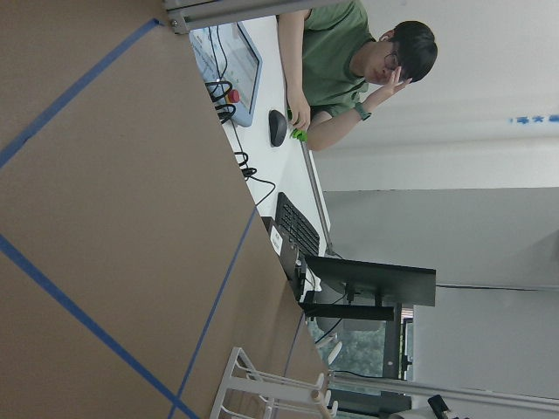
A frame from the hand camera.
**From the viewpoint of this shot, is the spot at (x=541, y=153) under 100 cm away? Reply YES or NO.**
NO

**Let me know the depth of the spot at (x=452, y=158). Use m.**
around 2.387 m

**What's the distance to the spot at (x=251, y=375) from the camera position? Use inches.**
around 31.1 in

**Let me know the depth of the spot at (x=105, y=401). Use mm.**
around 451 mm

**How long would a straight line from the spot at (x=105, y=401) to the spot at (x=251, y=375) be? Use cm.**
around 38.3 cm

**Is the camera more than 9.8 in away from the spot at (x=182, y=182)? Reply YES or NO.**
YES

